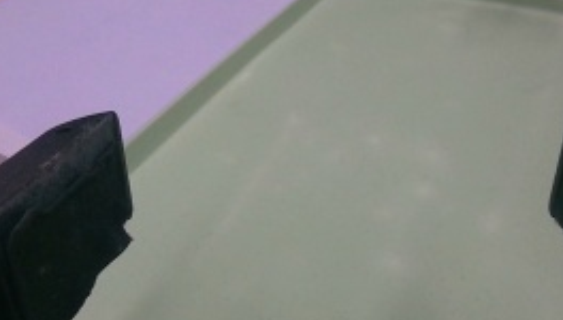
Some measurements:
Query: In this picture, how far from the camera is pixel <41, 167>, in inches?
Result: 2.8
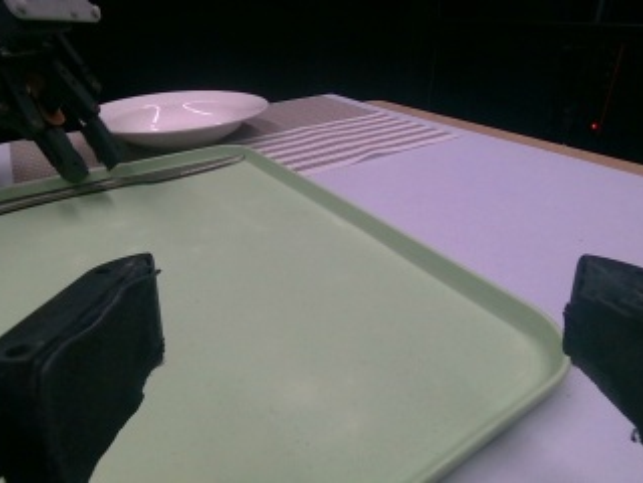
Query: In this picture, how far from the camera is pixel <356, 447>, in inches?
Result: 6.3
